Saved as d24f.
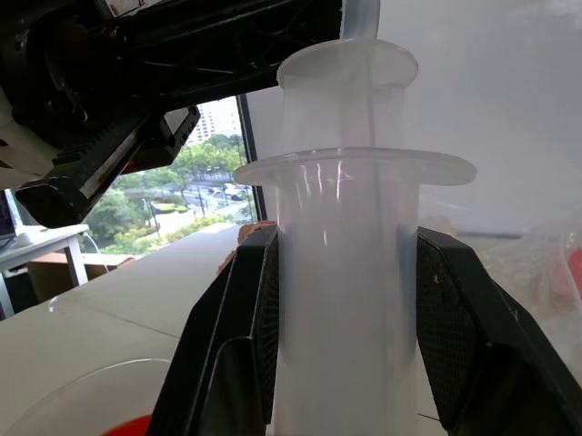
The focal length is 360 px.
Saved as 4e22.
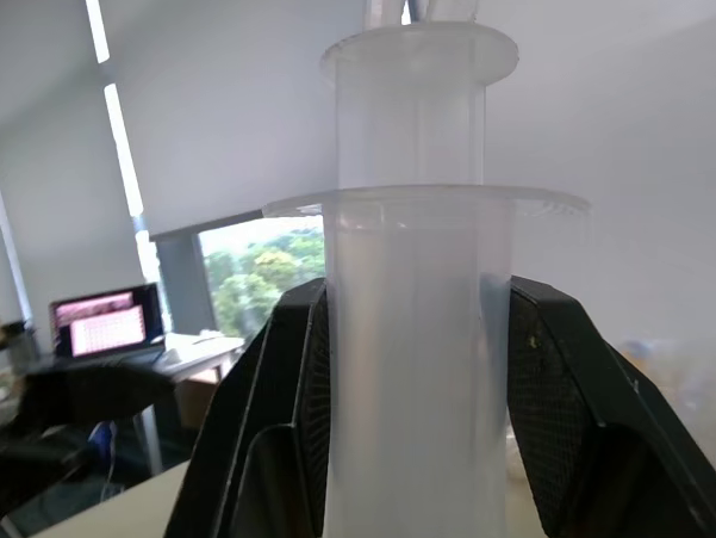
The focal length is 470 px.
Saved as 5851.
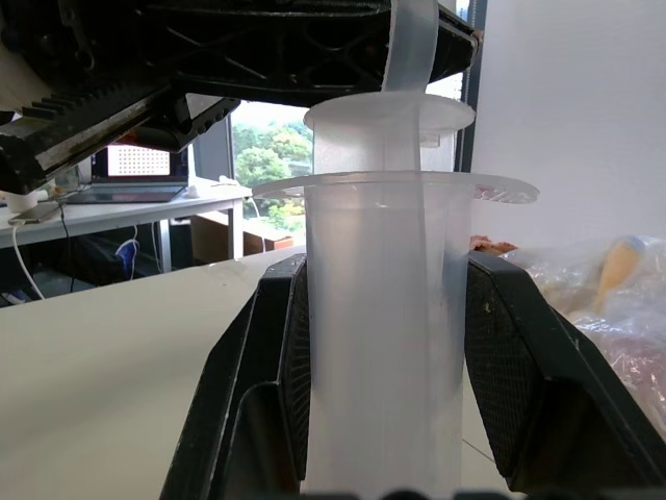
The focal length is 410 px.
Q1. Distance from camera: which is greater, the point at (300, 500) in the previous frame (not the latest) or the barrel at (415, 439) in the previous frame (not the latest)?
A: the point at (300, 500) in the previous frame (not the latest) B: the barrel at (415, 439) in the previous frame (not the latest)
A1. B

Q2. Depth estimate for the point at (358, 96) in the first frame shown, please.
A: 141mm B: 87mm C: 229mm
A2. B

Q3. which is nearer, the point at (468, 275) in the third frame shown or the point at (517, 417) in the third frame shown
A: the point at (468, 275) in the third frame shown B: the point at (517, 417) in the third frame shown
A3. B

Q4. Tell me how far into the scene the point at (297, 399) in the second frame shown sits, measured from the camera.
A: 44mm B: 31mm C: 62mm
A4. C

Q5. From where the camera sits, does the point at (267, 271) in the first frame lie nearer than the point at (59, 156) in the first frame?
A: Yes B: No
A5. A

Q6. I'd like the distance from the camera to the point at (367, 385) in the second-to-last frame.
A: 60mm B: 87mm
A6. B

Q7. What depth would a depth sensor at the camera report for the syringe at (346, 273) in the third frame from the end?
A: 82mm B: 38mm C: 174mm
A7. A

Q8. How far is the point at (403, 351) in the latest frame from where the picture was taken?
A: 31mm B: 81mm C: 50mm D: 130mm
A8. B

